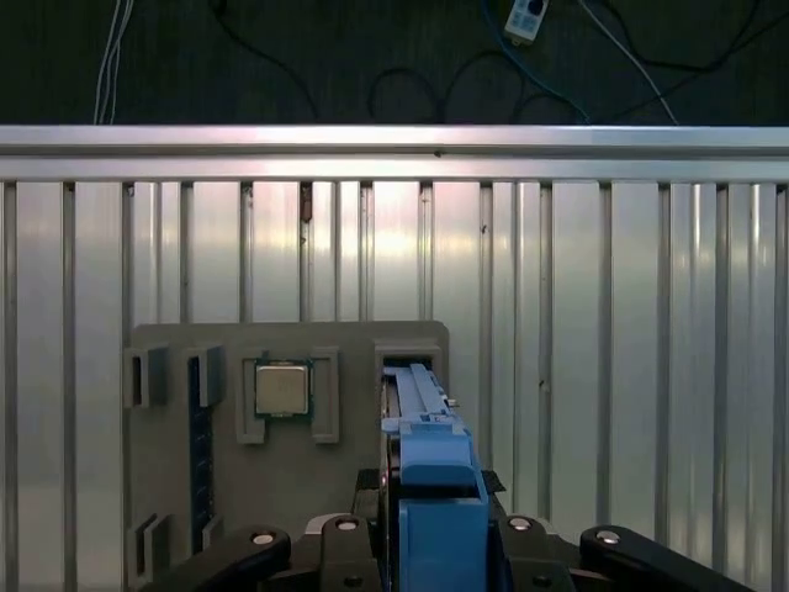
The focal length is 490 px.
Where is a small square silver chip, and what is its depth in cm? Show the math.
Location: (280, 382)
Opposite edges: (255, 389), (307, 389)
Apparent span = 307 − 255 = 52 px
True span ≈ 3.2 cm
Depth = focal length × true span / apparent span = 490 × 3.2 / 52 = 30.2 cm
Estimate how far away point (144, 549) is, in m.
0.300
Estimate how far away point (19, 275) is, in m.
0.325
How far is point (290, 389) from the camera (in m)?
0.304
